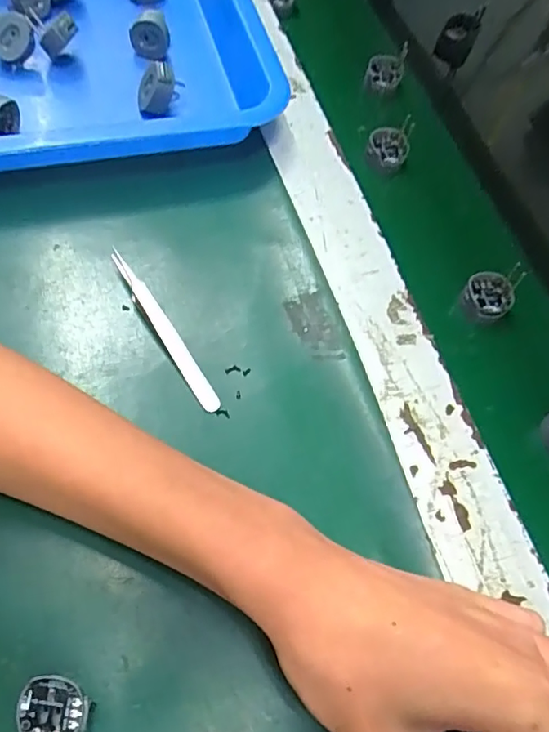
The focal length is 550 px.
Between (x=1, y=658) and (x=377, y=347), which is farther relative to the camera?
(x=377, y=347)

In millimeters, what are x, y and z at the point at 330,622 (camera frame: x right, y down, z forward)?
(19, 90, 187)

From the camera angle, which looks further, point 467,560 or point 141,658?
point 467,560

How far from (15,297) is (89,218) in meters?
0.073

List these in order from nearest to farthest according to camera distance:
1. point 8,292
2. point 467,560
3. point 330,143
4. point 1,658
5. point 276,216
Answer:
point 1,658 → point 467,560 → point 8,292 → point 276,216 → point 330,143

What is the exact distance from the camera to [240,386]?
292 mm

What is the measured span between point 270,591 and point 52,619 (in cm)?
10.1

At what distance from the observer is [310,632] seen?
18.7 cm

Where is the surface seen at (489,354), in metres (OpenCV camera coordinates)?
(0.125, -0.002, 0.364)

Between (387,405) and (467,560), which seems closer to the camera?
(467,560)

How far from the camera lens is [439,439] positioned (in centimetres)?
29.6

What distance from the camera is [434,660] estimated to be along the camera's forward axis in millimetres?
182

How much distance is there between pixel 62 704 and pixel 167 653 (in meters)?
0.047

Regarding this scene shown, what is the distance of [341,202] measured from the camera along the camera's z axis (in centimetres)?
37.8

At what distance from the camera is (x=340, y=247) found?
0.358 metres

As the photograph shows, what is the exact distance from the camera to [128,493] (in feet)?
0.641

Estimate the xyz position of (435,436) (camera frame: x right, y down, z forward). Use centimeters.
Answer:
(7.9, 3.9, 29.7)

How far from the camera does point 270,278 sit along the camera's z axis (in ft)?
1.093

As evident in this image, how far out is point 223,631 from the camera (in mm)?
221

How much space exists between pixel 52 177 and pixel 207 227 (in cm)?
11.1

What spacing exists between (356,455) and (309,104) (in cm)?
27.5

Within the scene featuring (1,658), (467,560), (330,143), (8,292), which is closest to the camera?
(1,658)

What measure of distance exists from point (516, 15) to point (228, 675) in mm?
1379
